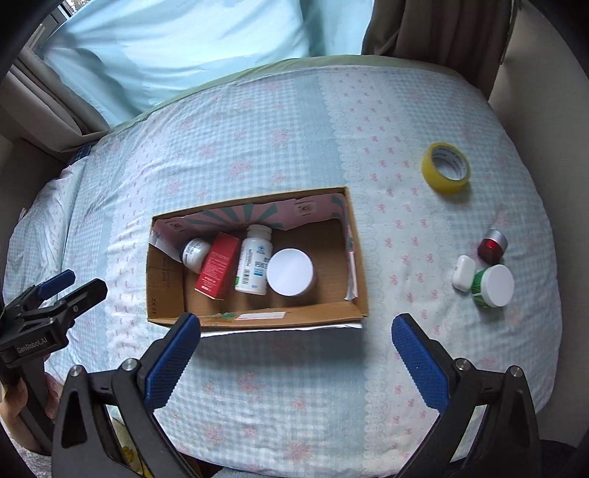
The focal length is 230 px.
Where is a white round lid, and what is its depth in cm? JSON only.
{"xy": [289, 274], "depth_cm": 32.0}
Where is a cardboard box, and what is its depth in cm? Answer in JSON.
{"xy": [332, 246], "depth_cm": 35.8}
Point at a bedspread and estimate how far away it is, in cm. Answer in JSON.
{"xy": [320, 402], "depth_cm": 29.9}
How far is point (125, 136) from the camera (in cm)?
55.5
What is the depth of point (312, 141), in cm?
41.0
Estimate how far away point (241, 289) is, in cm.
32.4
